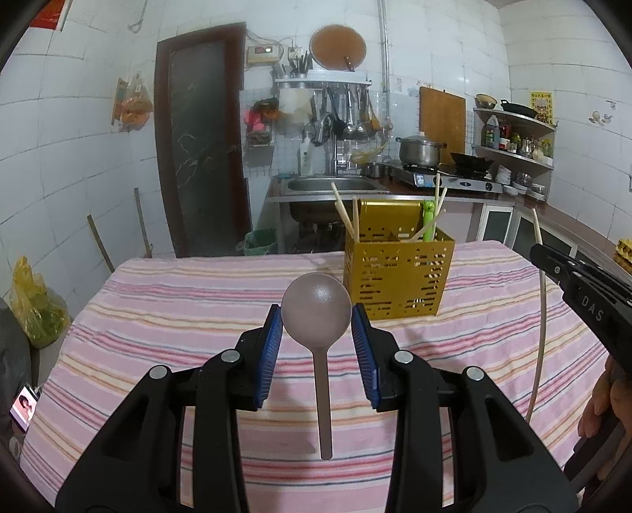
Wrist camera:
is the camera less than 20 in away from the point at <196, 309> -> Yes
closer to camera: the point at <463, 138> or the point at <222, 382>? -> The point at <222, 382>
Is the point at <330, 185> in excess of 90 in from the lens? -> No
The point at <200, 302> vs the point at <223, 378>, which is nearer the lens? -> The point at <223, 378>
